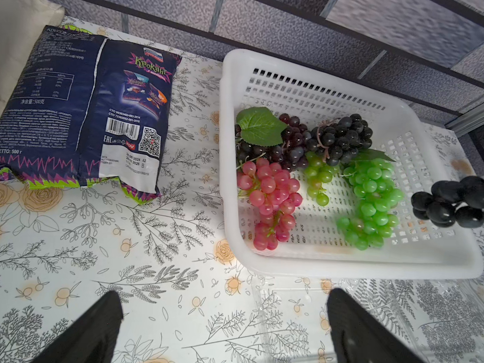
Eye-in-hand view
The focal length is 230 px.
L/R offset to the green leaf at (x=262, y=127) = Right 58 mm
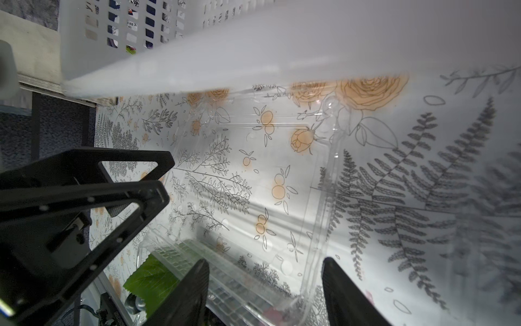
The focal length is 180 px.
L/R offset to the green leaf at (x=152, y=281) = Left 94 mm
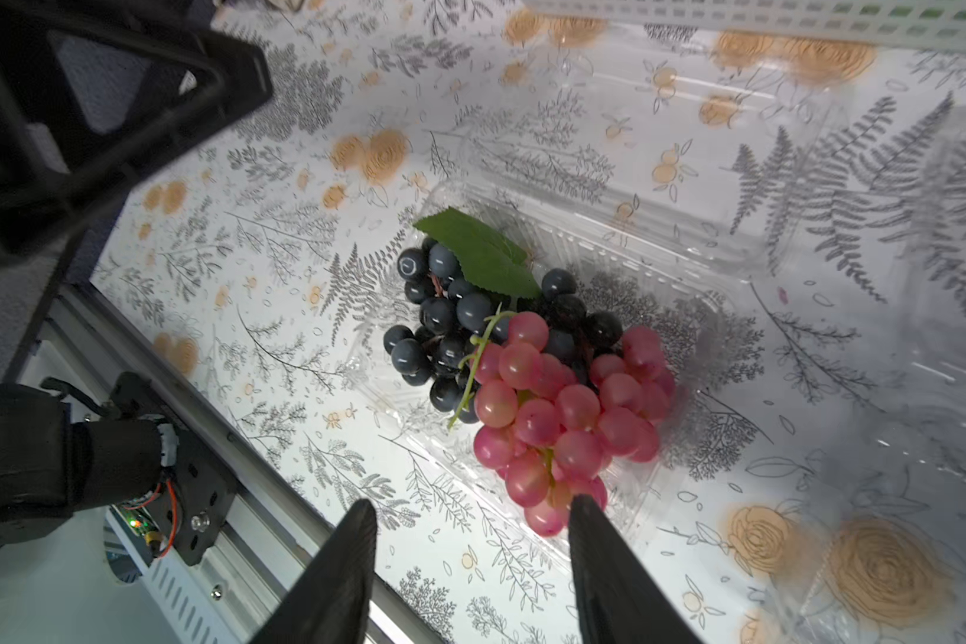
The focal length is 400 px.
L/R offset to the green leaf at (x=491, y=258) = Right 11 mm
